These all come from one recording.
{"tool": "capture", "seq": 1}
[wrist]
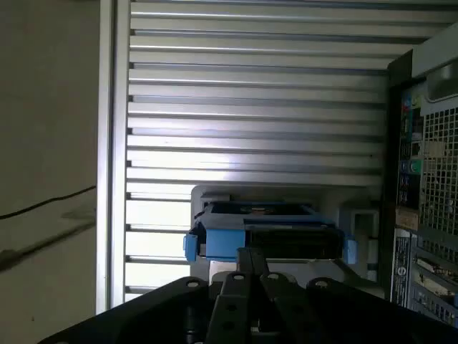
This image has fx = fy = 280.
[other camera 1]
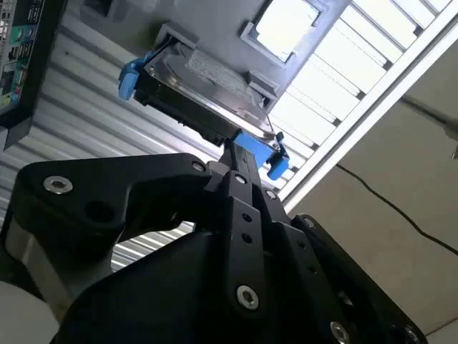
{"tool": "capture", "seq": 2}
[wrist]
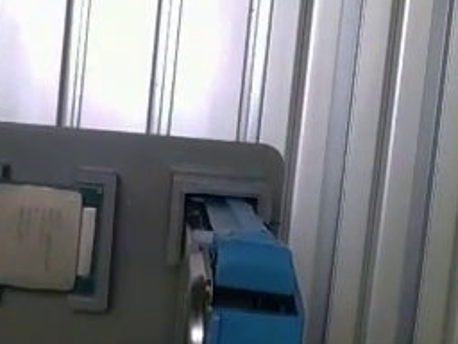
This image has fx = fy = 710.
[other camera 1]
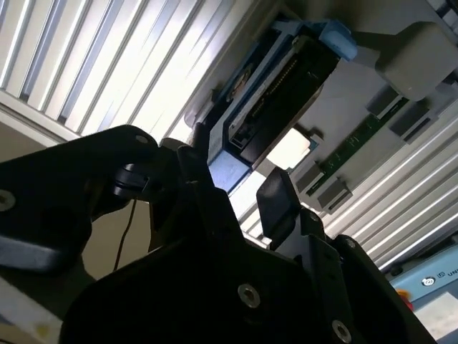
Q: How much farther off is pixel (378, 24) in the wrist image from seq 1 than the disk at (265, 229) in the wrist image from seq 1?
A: About 13.8 centimetres.
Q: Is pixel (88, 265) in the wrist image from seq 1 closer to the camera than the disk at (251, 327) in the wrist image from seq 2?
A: No.
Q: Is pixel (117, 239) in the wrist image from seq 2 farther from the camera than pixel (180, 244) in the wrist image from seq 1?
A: No.
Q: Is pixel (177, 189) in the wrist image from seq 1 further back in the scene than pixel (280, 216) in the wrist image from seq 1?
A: Yes.
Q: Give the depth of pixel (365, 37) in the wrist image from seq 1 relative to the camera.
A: About 33.5 centimetres.
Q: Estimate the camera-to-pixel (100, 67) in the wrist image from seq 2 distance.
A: About 29.9 centimetres.
